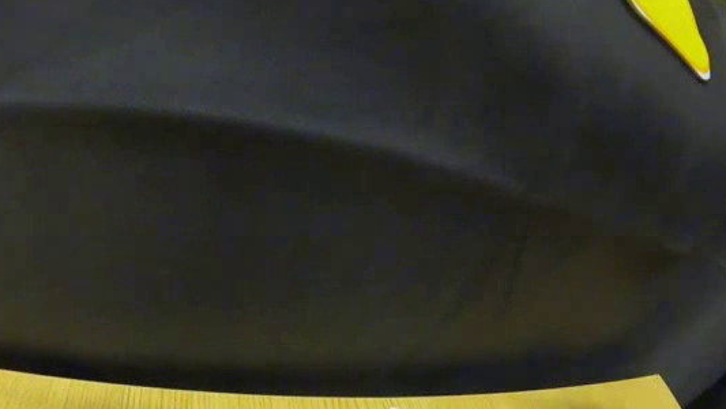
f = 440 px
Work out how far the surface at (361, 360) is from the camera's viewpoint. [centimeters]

33.3

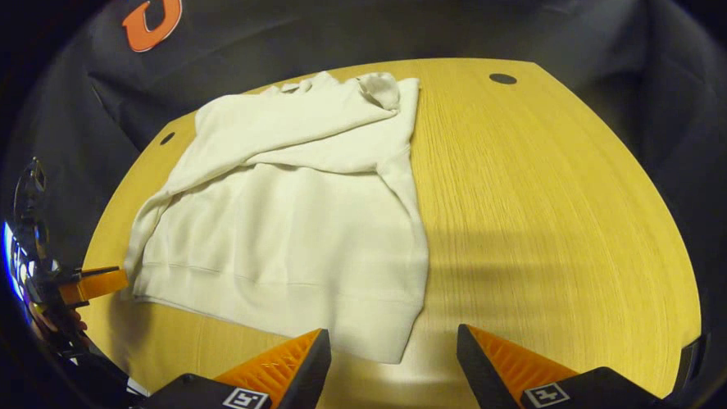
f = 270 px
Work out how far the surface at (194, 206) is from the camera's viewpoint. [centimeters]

28.6

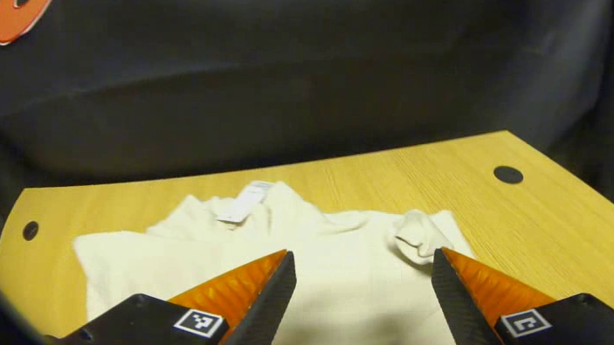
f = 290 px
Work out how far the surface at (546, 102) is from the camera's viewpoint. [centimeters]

46.6

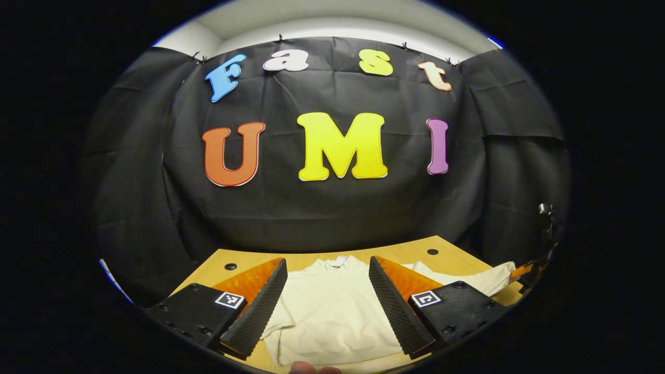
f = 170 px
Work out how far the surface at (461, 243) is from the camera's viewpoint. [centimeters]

77.2

